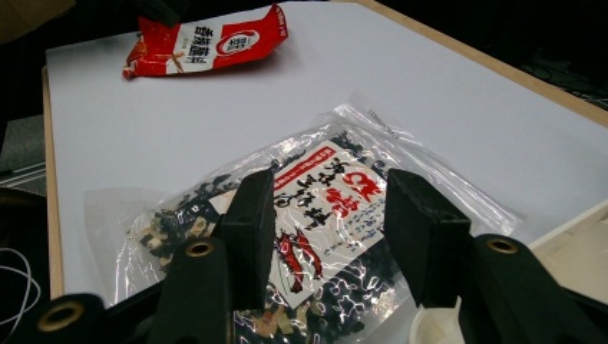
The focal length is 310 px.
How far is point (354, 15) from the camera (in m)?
0.538
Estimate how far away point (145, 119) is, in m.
0.335
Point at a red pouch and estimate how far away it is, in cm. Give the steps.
Pixel: (201, 46)
Edges: (134, 48), (286, 33)
Apparent size = √((286 - 134)² + (48 - 33)²) = 153 px
Actual size ≈ 19.9 cm
Depth = focal length × actual size / apparent size = 310 × 19.9 / 153 = 40.3 cm
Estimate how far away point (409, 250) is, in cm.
8.2
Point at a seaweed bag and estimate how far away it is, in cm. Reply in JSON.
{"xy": [339, 290], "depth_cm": 18.6}
